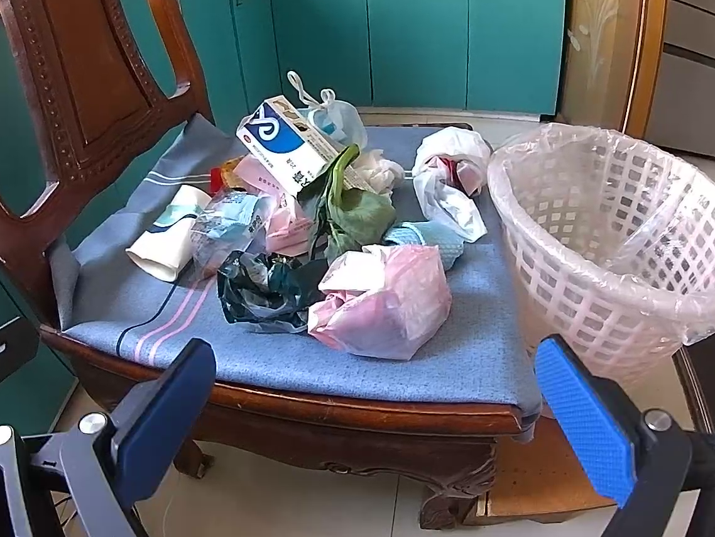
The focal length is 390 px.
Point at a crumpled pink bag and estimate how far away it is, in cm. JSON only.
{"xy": [382, 303], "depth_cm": 21.0}
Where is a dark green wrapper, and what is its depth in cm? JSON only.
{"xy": [262, 290], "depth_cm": 24.3}
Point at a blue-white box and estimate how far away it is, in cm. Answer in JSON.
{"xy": [281, 143], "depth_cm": 31.0}
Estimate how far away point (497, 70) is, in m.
1.504
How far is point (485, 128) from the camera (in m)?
1.562
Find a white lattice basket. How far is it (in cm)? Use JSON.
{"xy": [627, 249], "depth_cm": 41.3}
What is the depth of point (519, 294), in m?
0.311
